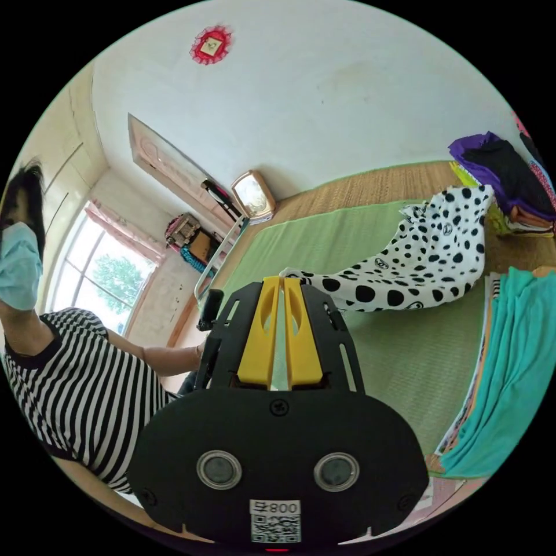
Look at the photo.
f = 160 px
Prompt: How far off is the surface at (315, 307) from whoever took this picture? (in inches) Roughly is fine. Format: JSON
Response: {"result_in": 4}

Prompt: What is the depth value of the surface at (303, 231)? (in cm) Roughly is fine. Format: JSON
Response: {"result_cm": 68}

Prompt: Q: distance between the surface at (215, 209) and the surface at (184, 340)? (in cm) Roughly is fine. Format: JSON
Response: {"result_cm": 222}

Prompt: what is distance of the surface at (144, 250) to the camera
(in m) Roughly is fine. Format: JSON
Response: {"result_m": 2.23}

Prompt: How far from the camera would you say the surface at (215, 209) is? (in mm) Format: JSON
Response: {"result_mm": 1744}

